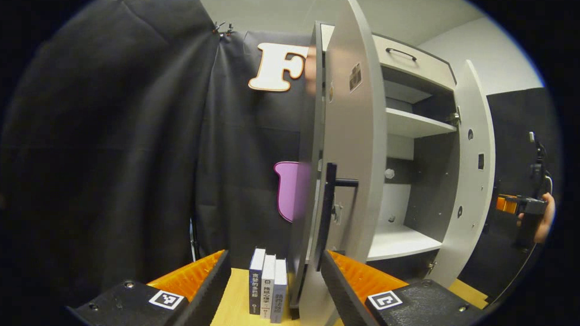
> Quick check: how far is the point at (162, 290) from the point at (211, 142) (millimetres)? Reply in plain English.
In the real scene, the point at (162, 290) and the point at (211, 142) are separated by 698 mm, point to point.
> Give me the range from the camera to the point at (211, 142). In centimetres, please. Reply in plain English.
Along the camera's viewing axis, the point at (211, 142) is 69.1 cm out.
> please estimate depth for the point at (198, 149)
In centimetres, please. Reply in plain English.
From the lens, the point at (198, 149) is about 67.3 cm away.
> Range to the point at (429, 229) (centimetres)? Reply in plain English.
Relative to the camera, the point at (429, 229) sits at a depth of 52.2 cm.
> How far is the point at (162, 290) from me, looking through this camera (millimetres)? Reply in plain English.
The z-distance from the camera to the point at (162, 290) is 57 mm.
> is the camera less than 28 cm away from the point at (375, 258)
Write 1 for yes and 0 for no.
0
